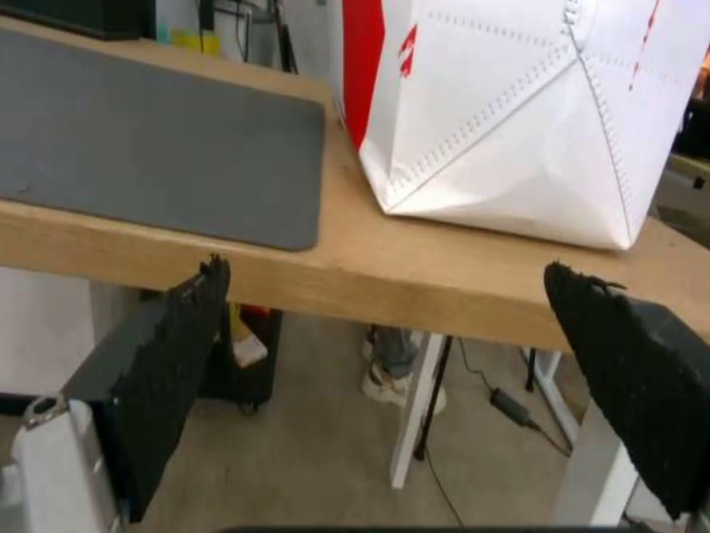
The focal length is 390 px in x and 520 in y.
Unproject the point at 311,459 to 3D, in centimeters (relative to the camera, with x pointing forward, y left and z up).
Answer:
(106.8, 12.2, -40.2)

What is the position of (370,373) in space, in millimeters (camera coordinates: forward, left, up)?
(1314, -51, -273)

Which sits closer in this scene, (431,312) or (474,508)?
(431,312)

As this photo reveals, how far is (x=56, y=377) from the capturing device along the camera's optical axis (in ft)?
3.286

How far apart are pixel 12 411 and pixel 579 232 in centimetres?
128.6

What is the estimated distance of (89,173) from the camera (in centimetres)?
22.4

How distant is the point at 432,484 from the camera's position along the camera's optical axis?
109.6 centimetres

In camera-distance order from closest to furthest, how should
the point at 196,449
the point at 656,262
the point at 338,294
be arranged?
1. the point at 338,294
2. the point at 656,262
3. the point at 196,449

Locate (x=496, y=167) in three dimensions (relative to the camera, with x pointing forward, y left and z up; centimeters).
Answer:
(24.7, -9.1, 4.8)

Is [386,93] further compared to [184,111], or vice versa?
[184,111]

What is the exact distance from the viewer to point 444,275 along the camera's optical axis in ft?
0.663

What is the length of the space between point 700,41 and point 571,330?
0.789ft

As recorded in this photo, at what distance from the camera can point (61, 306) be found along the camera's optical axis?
0.938 metres

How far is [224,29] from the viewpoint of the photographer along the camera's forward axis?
1.681 m

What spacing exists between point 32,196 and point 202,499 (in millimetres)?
878

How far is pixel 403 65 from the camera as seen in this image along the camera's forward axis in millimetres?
236

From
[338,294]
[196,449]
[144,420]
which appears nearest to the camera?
[144,420]

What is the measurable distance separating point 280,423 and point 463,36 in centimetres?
104.9

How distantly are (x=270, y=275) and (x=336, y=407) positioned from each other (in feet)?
3.587

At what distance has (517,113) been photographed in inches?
9.41

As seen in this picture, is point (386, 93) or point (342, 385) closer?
point (386, 93)

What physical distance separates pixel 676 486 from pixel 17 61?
536 mm

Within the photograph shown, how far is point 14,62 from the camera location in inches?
14.75
